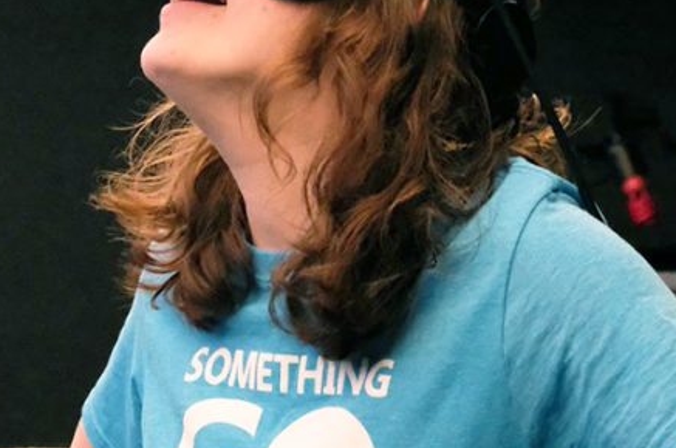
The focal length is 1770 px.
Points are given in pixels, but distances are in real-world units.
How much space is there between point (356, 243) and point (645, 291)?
17 centimetres

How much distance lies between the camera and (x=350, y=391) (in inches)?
38.8

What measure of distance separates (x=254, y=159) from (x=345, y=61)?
82 millimetres

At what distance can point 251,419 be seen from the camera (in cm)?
101

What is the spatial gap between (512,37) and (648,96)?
3.00 m

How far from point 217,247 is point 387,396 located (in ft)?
0.58

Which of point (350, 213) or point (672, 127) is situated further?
point (672, 127)

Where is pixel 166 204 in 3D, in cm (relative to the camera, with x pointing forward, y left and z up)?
(119, 12, 1)

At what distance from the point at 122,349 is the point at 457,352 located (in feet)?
1.03

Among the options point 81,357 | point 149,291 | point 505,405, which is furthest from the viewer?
point 81,357

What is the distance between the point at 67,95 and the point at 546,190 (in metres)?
3.62

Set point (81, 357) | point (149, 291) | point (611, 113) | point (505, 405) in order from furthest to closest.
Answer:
1. point (81, 357)
2. point (611, 113)
3. point (149, 291)
4. point (505, 405)

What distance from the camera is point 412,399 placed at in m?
0.96

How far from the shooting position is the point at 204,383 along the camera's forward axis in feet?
3.46

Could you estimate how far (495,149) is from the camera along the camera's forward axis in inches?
42.0

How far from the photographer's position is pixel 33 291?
4595 millimetres

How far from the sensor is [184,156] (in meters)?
1.21

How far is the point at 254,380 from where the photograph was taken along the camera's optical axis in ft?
3.37

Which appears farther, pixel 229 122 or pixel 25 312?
pixel 25 312

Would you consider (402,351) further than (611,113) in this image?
No

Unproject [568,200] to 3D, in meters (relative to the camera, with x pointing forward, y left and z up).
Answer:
(1.01, -0.13, 0.01)

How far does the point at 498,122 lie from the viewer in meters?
1.12

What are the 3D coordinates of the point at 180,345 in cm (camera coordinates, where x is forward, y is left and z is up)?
(110, 10, -7)
